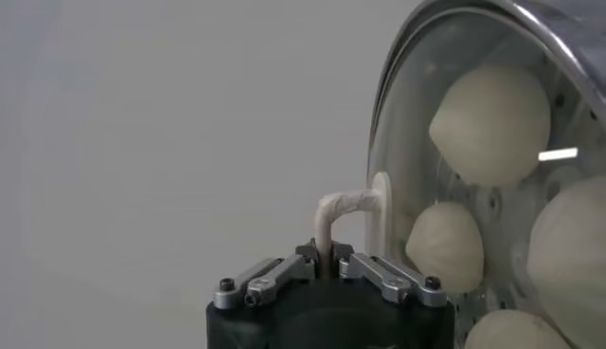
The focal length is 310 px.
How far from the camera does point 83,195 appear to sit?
0.507m

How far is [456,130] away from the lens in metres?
0.198

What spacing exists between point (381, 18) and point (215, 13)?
310 mm

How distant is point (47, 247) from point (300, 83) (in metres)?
0.497

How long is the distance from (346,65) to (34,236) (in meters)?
0.598

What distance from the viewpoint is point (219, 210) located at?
51.6cm

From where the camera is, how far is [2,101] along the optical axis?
1.724 feet

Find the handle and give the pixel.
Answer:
[346,211]

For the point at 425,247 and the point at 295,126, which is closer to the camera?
the point at 425,247

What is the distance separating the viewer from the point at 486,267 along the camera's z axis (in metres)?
0.248

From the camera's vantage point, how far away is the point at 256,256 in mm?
510

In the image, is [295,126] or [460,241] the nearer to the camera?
[460,241]

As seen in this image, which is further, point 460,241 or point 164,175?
point 164,175

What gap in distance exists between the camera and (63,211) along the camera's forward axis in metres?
0.505

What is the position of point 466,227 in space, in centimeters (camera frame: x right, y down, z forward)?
(12.7, 3.7, 24.2)

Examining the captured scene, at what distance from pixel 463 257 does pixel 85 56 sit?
0.655m

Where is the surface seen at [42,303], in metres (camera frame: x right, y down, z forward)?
(-0.407, 0.192, 0.483)

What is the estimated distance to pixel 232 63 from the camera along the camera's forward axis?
56.4cm
